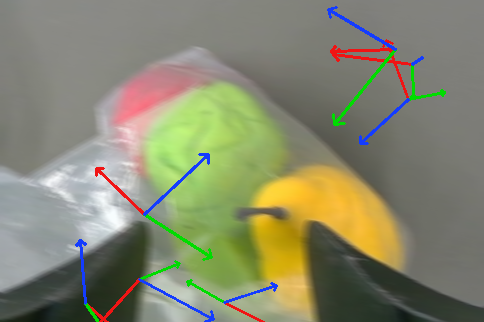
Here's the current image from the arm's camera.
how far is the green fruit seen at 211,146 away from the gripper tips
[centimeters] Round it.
4
